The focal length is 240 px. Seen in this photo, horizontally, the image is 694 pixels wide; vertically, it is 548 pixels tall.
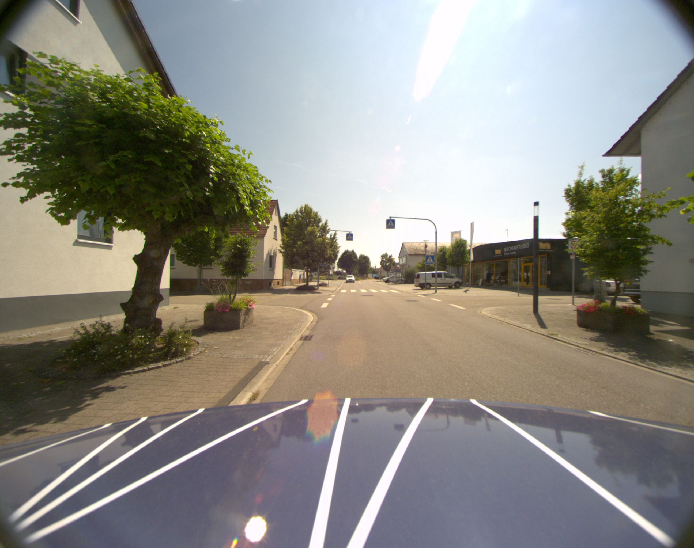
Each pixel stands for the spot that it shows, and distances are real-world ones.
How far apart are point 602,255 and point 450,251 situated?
21795 millimetres

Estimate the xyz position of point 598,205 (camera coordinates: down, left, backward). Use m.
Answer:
(-2.02, -7.11, -6.93)

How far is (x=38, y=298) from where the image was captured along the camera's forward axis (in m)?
5.60

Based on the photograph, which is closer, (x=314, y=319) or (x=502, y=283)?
(x=314, y=319)

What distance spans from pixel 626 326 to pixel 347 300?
11.6m

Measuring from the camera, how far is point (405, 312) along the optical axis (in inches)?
433

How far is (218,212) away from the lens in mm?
4229

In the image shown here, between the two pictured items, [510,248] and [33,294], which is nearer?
[33,294]

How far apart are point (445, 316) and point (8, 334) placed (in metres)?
12.1

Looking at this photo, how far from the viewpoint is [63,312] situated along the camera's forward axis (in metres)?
6.10

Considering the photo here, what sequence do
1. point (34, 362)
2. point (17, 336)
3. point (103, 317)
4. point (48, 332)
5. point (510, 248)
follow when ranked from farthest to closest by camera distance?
1. point (510, 248)
2. point (103, 317)
3. point (48, 332)
4. point (17, 336)
5. point (34, 362)

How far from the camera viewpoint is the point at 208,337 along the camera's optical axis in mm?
6348

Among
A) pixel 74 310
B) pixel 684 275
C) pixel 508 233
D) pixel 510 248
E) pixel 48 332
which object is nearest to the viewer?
pixel 48 332

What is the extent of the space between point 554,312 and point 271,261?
66.4ft

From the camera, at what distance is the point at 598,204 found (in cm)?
689

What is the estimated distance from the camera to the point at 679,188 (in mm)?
8137

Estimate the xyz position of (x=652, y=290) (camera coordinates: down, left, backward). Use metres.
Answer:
(0.51, -11.09, -8.90)

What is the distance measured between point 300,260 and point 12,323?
1617 cm

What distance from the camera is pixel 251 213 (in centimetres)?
577

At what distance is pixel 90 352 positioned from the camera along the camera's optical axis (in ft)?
11.7

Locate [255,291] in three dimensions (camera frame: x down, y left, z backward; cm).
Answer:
(122, 768, -2025)

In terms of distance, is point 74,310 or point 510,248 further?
point 510,248

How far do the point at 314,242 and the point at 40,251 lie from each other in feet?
54.0
